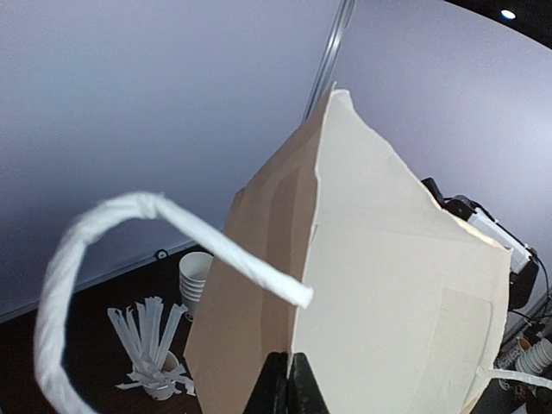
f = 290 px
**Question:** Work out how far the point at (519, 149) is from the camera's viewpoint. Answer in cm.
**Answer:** about 62.1 cm

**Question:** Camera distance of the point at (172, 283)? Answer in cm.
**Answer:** about 74.5 cm

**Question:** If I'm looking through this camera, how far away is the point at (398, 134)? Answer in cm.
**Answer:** about 85.0 cm

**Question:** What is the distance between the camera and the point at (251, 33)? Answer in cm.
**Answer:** about 64.9 cm

